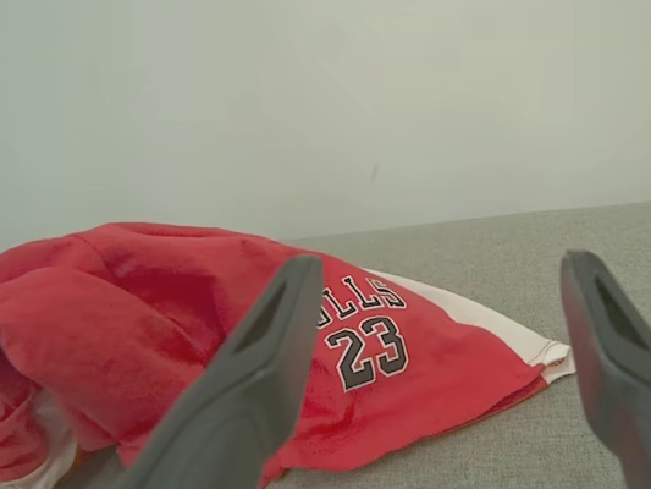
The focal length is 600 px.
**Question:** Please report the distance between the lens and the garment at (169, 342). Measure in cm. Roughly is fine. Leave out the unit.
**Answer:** 26

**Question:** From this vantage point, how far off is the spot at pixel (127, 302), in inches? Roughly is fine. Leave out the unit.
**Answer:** 10

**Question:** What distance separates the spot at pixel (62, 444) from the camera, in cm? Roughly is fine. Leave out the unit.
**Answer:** 28

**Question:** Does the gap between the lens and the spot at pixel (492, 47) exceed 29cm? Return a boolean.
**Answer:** true

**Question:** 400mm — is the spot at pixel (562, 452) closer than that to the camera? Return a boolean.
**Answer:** true

